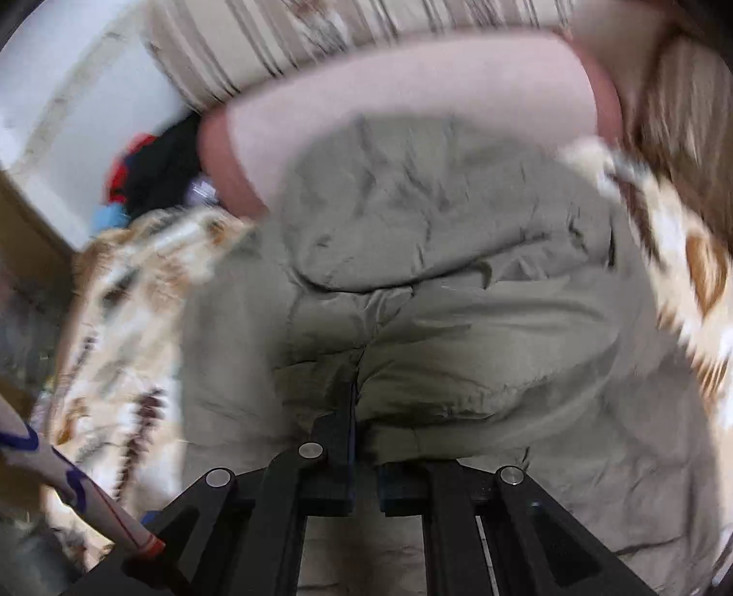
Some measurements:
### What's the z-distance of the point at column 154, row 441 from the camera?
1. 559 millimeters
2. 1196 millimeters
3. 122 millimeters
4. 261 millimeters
4.

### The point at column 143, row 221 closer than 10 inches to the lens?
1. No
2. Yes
1.

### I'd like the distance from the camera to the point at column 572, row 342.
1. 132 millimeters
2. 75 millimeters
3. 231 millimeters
1.

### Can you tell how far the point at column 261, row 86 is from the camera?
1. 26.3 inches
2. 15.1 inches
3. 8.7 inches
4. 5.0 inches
2.

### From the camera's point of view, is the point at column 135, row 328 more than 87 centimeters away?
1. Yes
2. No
2.

